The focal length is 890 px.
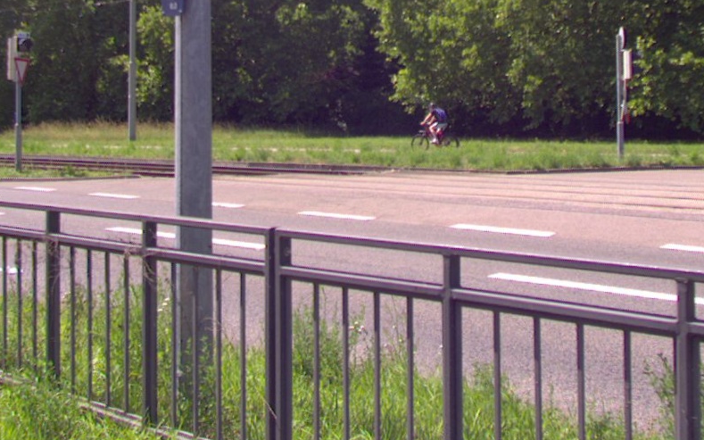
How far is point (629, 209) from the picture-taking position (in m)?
13.9

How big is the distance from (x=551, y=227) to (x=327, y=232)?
9.81 ft

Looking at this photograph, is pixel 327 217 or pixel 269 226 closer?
pixel 269 226

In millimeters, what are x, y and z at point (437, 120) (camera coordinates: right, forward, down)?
(3036, 31299, -3406)

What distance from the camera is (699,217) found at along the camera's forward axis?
503 inches

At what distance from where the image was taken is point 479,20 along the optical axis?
43.0 meters

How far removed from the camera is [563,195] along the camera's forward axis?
53.5ft

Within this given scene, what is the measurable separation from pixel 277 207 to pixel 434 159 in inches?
382

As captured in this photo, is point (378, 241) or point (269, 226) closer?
point (378, 241)

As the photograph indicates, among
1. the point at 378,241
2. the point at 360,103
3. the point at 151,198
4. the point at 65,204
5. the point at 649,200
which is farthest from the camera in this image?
the point at 360,103

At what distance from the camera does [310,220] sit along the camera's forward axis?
13.5m

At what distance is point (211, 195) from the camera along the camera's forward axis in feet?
57.5

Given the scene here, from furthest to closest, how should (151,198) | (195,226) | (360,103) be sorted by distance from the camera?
(360,103) → (151,198) → (195,226)

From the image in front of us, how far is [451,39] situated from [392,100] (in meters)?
15.8

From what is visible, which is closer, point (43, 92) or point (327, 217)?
point (327, 217)

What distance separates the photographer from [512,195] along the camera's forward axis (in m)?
16.3

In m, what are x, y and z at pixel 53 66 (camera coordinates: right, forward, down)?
(-19.13, 56.14, -9.54)

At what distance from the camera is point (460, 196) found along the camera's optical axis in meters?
16.0

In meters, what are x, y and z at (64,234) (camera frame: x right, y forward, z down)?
(-3.79, 11.82, 0.17)

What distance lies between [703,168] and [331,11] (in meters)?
33.6

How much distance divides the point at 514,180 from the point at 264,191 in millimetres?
6059

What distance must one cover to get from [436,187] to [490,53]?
25967mm

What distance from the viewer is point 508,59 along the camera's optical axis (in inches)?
1797
